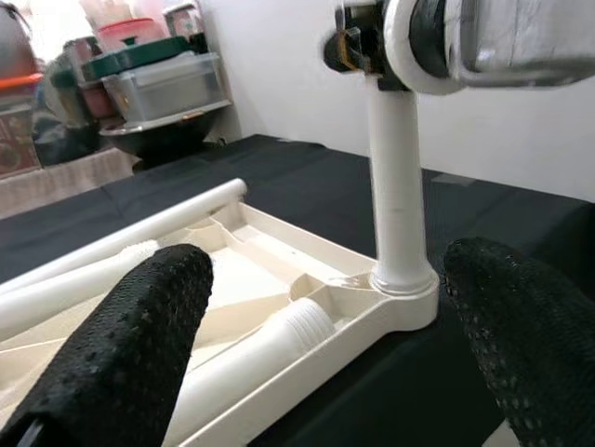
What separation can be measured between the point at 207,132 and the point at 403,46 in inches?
35.76

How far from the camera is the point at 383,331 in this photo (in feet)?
0.905

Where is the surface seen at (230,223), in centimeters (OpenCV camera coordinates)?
(-9.3, 0.2, 50.1)

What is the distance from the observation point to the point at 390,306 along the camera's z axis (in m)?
0.276

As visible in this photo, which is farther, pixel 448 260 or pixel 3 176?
pixel 3 176

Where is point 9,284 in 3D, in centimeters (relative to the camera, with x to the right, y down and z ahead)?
(-30.0, 6.4, 38.7)

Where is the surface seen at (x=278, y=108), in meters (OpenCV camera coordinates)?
(-0.049, -0.253, 0.841)

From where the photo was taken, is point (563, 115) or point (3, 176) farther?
point (3, 176)

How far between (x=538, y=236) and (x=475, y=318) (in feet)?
1.149

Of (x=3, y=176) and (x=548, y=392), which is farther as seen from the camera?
(x=3, y=176)

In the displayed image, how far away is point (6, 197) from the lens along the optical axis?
1.016m

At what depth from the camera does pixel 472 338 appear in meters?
0.087

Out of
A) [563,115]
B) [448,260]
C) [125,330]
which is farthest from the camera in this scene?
[563,115]

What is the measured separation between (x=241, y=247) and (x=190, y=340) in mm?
350

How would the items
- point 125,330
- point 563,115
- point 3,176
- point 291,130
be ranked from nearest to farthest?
point 125,330 < point 563,115 < point 291,130 < point 3,176

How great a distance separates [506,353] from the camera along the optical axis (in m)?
0.075

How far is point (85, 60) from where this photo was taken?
1104 mm

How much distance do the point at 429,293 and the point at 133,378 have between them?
0.244 metres

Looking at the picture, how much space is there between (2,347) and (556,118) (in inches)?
23.49

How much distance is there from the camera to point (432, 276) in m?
0.281

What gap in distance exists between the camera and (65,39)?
3.790ft

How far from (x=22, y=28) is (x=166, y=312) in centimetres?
132.1

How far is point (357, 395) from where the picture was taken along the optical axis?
242mm
